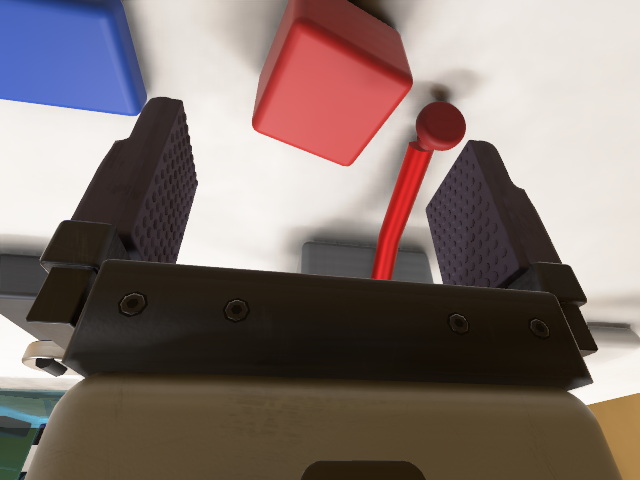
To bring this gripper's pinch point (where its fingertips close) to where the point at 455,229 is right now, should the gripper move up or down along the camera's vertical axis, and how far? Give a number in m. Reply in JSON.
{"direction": "down", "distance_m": 0.025}

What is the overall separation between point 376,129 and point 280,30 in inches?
2.56

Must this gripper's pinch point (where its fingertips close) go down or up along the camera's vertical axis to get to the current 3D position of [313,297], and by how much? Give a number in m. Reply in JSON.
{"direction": "down", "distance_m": 0.040}

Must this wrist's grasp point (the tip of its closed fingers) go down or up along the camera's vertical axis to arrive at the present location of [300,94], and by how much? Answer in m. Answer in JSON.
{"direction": "up", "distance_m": 0.038}

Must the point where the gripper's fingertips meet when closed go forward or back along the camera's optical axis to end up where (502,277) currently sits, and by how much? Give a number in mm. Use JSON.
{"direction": "back", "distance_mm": 32}

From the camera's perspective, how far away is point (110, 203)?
7.9 cm

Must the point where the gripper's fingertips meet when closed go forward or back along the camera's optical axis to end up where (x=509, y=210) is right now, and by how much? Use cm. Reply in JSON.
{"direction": "back", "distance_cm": 2.8}

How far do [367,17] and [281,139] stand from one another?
0.234 feet

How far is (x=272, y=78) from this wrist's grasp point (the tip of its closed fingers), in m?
0.055

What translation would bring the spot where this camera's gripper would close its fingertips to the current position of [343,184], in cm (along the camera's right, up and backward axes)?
(1.7, 1.6, -14.7)

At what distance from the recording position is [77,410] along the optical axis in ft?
0.163

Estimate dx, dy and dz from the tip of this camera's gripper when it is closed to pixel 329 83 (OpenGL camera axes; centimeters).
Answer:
(0.3, 4.1, -2.5)

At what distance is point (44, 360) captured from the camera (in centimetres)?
33.3

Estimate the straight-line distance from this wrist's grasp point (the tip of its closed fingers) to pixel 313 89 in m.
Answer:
0.048

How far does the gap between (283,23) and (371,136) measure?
2.62 inches

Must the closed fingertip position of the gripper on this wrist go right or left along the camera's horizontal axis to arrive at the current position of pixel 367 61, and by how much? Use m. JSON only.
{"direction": "right", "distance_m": 0.019}

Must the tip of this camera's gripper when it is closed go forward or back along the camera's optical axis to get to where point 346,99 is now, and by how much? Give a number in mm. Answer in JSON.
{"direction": "forward", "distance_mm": 31}

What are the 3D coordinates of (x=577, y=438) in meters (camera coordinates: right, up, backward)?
(0.044, -0.034, -0.059)

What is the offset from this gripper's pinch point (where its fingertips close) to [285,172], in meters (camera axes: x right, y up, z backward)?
(-0.028, 0.023, -0.136)

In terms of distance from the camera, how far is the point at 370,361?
0.201 ft
